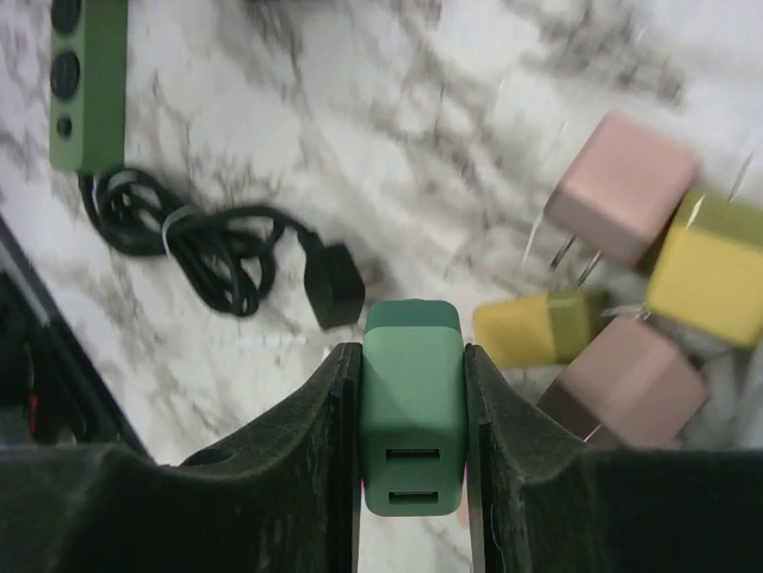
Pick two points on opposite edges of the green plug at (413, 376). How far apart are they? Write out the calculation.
Actual span ≈ 5.4 cm
Edge pixels: (413, 300), (413, 516)
Apparent span = 516 - 300 = 216 px
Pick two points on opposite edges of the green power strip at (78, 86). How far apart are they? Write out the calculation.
Actual span ≈ 5.0 cm
Edge pixels: (50, 86), (125, 87)
Apparent span = √((125 - 50)² + (87 - 86)²) = 75 px
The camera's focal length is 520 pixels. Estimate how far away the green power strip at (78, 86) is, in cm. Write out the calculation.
Depth = focal length × actual span / apparent span = 520 × 5.0 / 75 = 34.7 cm
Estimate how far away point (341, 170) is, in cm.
28.1
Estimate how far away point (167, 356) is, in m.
0.36
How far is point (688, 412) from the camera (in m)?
0.17
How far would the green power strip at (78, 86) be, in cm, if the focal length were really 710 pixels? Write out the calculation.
Depth = focal length × actual span / apparent span = 710 × 5.0 / 75 = 47.3 cm
